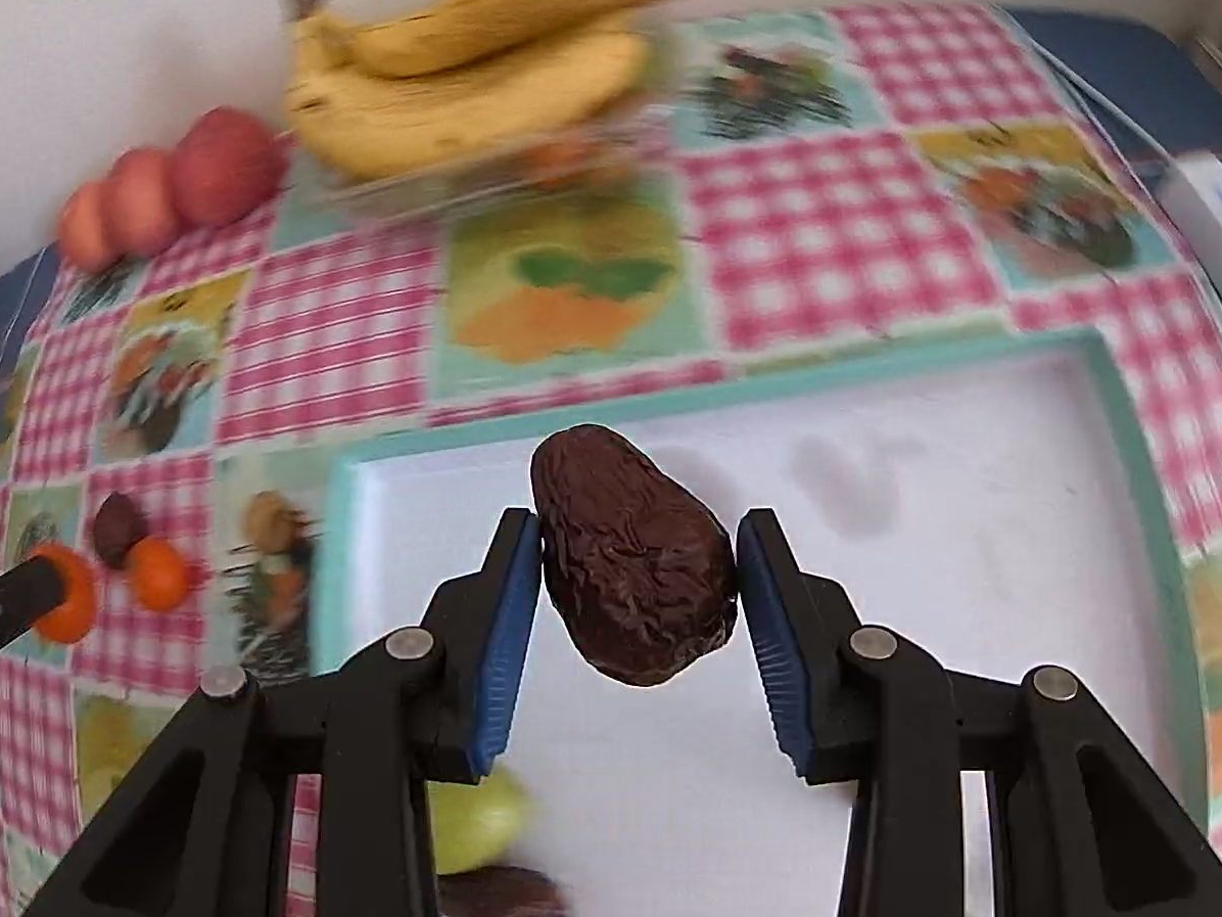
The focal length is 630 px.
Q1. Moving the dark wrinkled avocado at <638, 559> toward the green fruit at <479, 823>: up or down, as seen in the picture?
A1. down

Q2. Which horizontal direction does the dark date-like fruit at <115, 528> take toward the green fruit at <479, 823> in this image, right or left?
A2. right

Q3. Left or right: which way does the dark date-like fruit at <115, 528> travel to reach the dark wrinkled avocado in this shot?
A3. right

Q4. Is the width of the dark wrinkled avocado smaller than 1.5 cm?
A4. no

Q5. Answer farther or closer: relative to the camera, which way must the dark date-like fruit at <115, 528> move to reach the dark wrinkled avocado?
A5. closer

